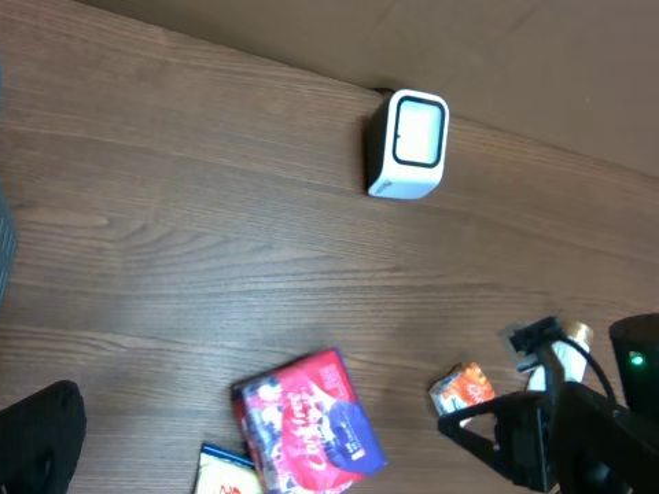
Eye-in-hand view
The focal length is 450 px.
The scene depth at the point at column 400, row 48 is 57.1 centimetres.
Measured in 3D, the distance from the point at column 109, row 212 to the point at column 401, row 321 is 38.0 centimetres.
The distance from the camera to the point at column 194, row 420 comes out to 46.4 centimetres.
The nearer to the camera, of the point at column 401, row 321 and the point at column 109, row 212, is the point at column 109, row 212.
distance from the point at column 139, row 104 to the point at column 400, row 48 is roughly 32.9 centimetres
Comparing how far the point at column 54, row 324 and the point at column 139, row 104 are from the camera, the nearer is the point at column 54, row 324.
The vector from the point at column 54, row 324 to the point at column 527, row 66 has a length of 64.4 centimetres.
